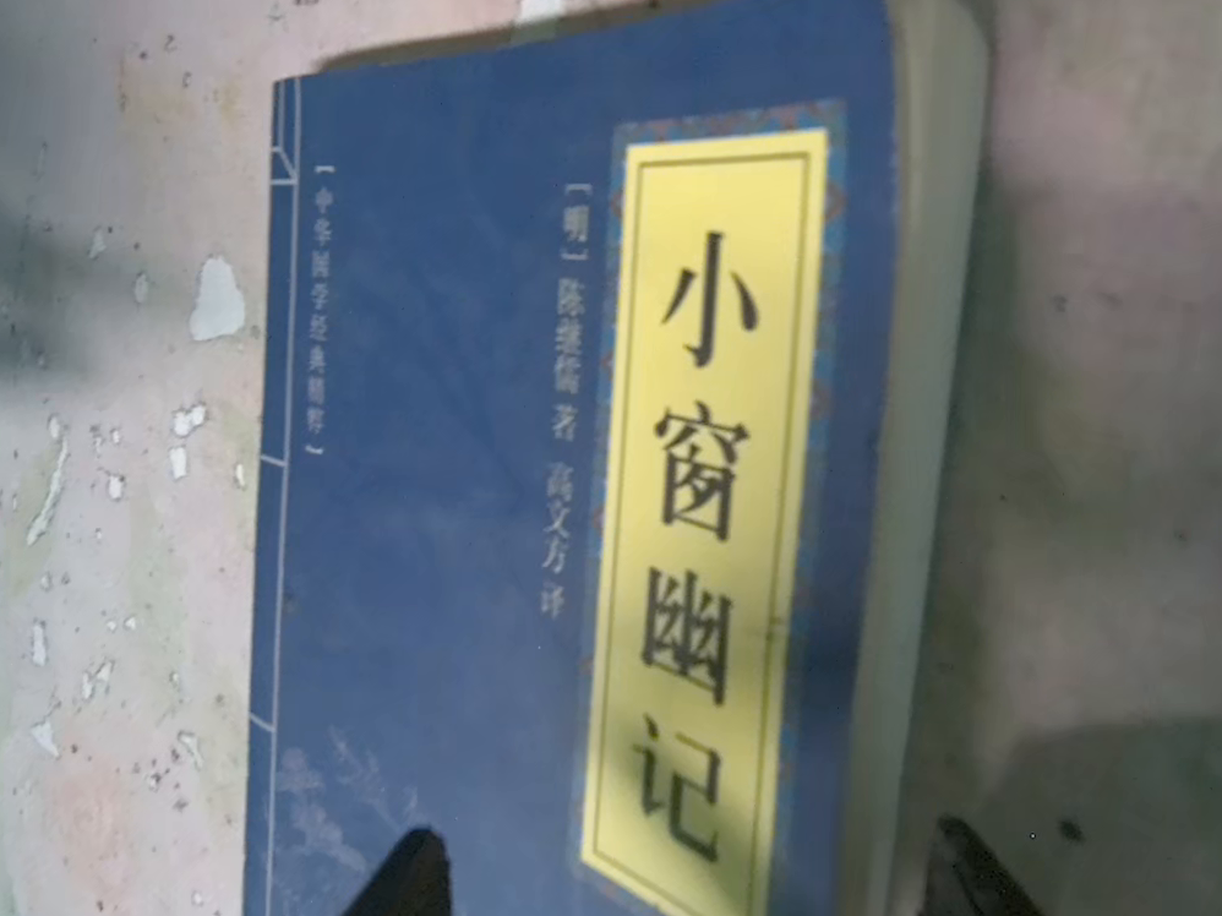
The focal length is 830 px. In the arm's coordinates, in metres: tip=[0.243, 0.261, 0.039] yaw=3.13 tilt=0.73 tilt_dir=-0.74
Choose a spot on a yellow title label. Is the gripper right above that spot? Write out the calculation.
Yellow title label: at (705, 518)
Going straight down, the gripper lands at: (687, 849)
Error right in the image ≈ 0.004 m
Error up in the image ≈ 0.037 m
Image right, in the arm's axes = (cos(yaw), sin(yaw)) = (cos(3.13), sin(3.13)) = (-1.000, 0.012)
Image up, in the arm's axes = (-sin(yaw), cos(yaw)) = (-0.012, -1.000)
Move = error right × image right + error up × image up = 0.004 × (-1.000, 0.012) + 0.037 × (-0.012, -1.000) = (-0.004, -0.037) m
Target = tip + move = (0.243, 0.261) + (-0.004, -0.037) = (0.239, 0.224) m
Length of the move = √((-0.004)² + (-0.037)²) = 0.037 m
Lined up (within 0.02 m)? 0.037 ≥ 0.02, so no
